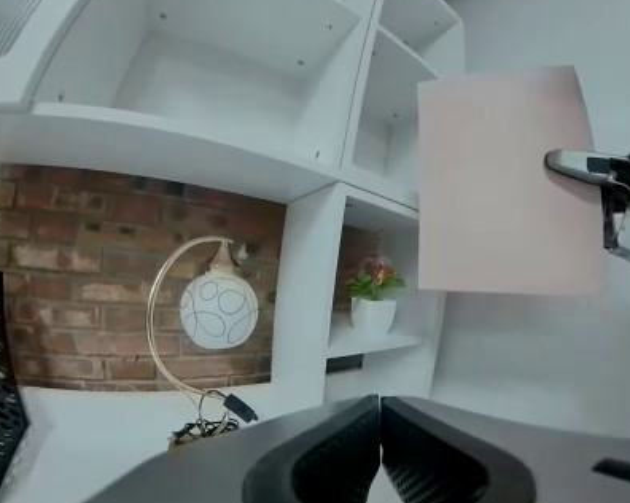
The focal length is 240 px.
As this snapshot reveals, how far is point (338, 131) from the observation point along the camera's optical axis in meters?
0.35

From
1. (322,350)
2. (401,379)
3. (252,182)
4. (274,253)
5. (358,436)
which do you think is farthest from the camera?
(274,253)

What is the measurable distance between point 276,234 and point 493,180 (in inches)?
19.61

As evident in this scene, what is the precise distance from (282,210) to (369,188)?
0.31 meters

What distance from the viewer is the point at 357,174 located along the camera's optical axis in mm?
352

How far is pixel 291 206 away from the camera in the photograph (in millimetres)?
510

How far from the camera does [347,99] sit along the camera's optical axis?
1.135 feet

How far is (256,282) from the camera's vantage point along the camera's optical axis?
1.985ft

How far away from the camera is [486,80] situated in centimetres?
25.2

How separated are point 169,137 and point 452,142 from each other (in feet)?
1.15

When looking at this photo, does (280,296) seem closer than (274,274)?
Yes

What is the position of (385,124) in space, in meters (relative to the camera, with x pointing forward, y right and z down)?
(0.667, 0.196, -0.386)

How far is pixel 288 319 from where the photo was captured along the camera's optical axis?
44.9 cm

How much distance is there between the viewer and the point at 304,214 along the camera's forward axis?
0.44 meters

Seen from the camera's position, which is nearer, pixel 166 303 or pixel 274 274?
pixel 166 303

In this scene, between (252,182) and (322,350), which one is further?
(252,182)

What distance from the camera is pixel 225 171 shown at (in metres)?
0.38

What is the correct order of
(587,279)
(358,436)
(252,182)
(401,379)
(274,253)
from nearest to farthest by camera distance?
(358,436)
(587,279)
(252,182)
(401,379)
(274,253)

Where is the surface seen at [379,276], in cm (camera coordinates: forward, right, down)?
(42.3, 11.6, 4.4)

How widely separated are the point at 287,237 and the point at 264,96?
331 mm

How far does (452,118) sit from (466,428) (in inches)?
14.16

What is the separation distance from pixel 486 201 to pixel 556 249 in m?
0.10

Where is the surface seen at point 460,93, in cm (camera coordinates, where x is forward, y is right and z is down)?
(27.3, 19.1, -23.5)
